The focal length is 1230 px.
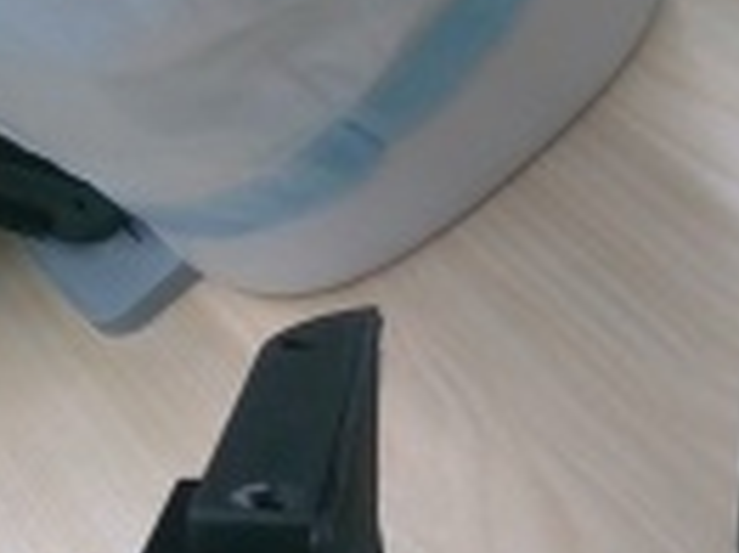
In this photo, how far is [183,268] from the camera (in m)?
0.36

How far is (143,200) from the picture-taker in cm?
29.4

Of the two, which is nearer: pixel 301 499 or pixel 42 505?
pixel 301 499

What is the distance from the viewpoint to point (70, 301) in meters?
0.36

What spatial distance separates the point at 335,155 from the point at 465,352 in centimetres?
6.9

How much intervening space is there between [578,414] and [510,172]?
75mm

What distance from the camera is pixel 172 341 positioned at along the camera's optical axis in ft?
1.16

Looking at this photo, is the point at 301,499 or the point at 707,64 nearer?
the point at 301,499

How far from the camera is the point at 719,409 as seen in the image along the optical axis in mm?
295

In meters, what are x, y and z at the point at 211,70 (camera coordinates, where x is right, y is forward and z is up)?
(-0.030, 0.241, 0.040)

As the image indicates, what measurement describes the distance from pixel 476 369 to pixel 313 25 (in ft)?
0.38

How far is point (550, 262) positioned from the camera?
0.33 metres

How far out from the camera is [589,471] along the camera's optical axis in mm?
297

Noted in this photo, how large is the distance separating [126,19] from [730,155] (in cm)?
17.9

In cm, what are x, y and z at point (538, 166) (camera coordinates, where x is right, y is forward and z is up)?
(4.9, 34.8, 3.1)

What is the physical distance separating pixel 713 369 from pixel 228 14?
0.15 m

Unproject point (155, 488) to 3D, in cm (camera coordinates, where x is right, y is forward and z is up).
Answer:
(-5.7, 33.1, -5.7)

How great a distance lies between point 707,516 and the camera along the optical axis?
0.28 m

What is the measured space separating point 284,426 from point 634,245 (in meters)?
0.25

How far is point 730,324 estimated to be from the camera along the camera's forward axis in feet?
1.00
